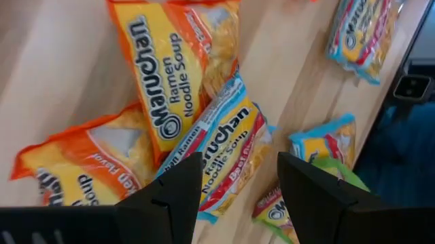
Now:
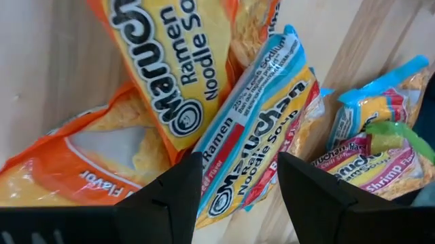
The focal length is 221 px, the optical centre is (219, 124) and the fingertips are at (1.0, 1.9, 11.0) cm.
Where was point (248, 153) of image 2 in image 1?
[210, 156]
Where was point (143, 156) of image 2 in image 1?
[136, 150]
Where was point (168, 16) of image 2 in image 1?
[167, 62]
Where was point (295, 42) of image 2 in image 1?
[240, 83]
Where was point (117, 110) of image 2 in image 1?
[125, 116]
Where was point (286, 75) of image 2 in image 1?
[234, 101]
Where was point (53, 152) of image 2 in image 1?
[77, 138]
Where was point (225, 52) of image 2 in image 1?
[199, 86]
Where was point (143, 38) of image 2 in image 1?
[150, 72]
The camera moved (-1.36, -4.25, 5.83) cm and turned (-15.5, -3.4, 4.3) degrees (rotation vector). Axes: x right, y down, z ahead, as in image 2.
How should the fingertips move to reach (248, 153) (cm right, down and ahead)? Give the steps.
In image 1: (210, 156)
Lens distortion: small
Without the rotation = (210, 156) rotated by (15.5, 3.4, -4.3) degrees = (223, 96)
Shift in y = 96 - 153 = -57 px
Pixels from centre = 96 - 124 = -28 px
Depth = (focal length * move down - pixels from centre * move ahead) / shift = (221 * (-4.25) - (-28) * 5.83) / (-57) = (-939.25 - (-163.24)) / (-57) = -776.01 / (-57) = 13.6 cm
Right of the camera = (x - centre x) * depth / focal length = (248 - 219) * 13.6 / 221 = 1.8 cm
Down from the camera = (y - centre y) * depth / focal length = (153 - 124) * 13.6 / 221 = 1.8 cm
Offset = (right, down, depth) - fingertips = (1.8, 1.8, 13.6) - (1.0, 1.9, 11.0) = (0.8, -0.1, 2.6) cm
Is that point where the fingertips would close? no
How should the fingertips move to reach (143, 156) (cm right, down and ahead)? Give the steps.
In image 1: (136, 150)
Lens distortion: small
Without the rotation = (136, 150) rotated by (15.5, 3.4, -4.3) degrees = (151, 96)
Shift in y = 96 - 156 = -60 px
Pixels from centre = 96 - 124 = -28 px
Depth = (focal length * move down - pixels from centre * move ahead) / shift = (221 * (-4.25) - (-28) * 5.83) / (-60) = (-939.25 - (-163.24)) / (-60) = -776.01 / (-60) = 12.9 cm
Right of the camera = (x - centre x) * depth / focal length = (143 - 219) * 12.9 / 221 = -4.4 cm
Down from the camera = (y - centre y) * depth / focal length = (156 - 124) * 12.9 / 221 = 1.9 cm
Offset = (right, down, depth) - fingertips = (-4.4, 1.9, 12.9) - (1.0, 1.9, 11.0) = (-5.4, 0.0, 1.9) cm
Is that point where the fingertips would close? no
